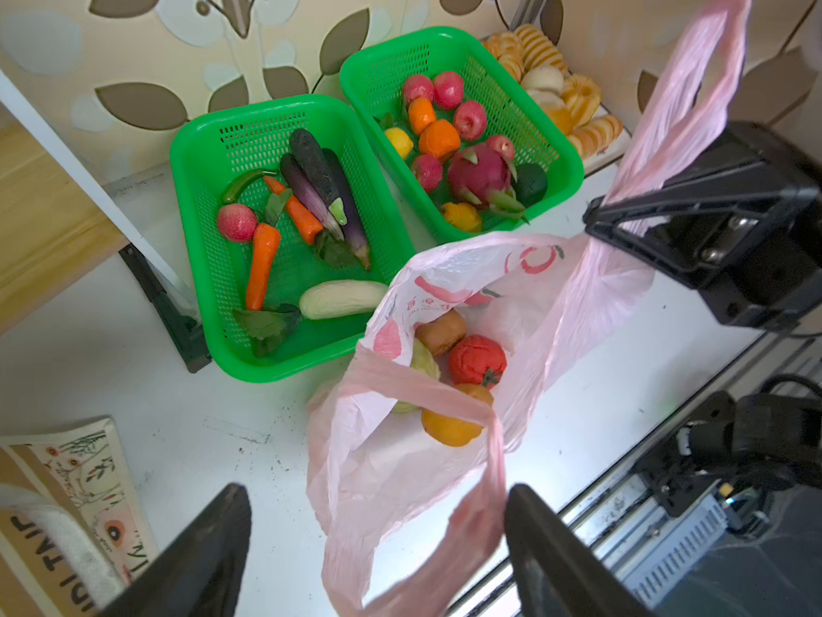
Sliding the cream canvas tote toward the red tomato at 477,360? Push it right or left, as the camera sees it?
a) right
b) left
Answer: a) right
If this photo were flipped vertically, which side would the cream canvas tote be on, right or left?
a) right
b) left
Answer: b) left
Annotating this image, I draw a line starting at the gripper and ending at the brown potato. Does it head right or left?
a) right
b) left
Answer: a) right
